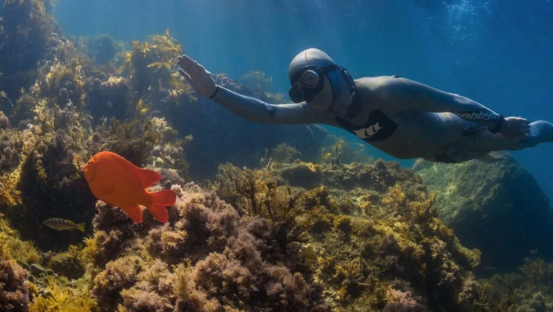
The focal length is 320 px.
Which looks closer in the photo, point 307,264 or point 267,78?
point 307,264

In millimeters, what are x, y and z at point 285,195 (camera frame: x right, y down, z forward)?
(119, 479, 4001)

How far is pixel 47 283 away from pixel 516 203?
1331 centimetres

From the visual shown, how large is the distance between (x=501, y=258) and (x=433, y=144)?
30.5ft

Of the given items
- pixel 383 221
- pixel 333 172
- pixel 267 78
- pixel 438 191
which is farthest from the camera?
pixel 267 78

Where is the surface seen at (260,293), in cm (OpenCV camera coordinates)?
(-12, 110, 264)

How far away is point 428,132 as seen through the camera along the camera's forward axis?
4.46m

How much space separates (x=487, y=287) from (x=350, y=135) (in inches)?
1183

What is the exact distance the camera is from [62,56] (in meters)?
15.3

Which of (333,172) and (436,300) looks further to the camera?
(333,172)

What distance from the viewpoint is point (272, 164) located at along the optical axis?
8.34 metres

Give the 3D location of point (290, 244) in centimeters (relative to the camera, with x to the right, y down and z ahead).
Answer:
(15, 85, 311)

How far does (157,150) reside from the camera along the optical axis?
805 centimetres

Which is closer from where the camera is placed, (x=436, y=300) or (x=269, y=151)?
(x=436, y=300)

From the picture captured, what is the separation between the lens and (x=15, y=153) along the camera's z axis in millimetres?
5510

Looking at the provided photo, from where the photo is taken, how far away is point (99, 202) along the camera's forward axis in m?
3.67

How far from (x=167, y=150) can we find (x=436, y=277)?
693 centimetres

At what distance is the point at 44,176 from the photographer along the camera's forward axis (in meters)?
4.71

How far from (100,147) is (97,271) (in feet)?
7.65

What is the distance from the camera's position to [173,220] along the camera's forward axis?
11.5 ft

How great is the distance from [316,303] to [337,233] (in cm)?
170

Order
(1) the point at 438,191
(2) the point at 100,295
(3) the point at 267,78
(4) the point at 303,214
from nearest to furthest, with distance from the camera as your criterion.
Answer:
1. (2) the point at 100,295
2. (4) the point at 303,214
3. (1) the point at 438,191
4. (3) the point at 267,78

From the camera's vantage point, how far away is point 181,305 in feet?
7.91
